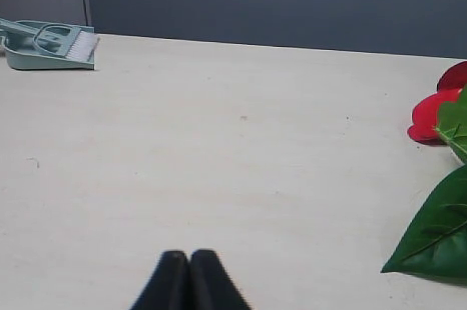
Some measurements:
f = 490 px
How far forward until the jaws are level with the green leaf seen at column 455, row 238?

around 0.189 meters

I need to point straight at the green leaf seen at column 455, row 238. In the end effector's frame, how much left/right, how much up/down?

right: 0.179 meters, down: 0.094 meters

